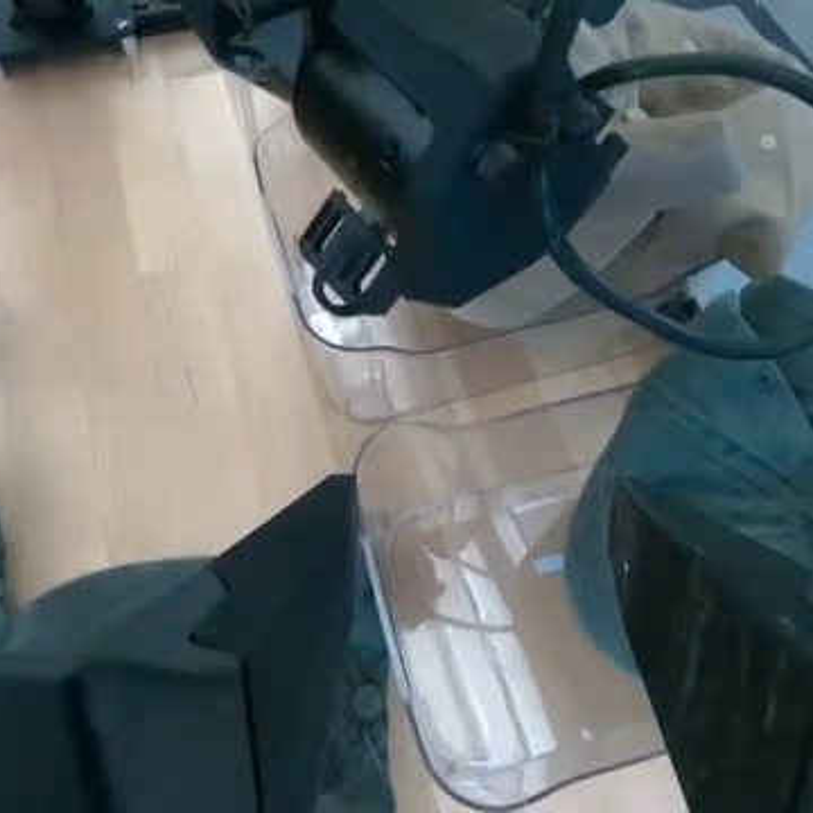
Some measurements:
1. Which vertical edge of the picture, right or left, is furthest from the tan hat at (723,165)?
a) left b) right
a)
2. Once the photo is flipped left to right, which side of the frame holds the tan hat at (723,165), right or left?
a) right b) left
b)
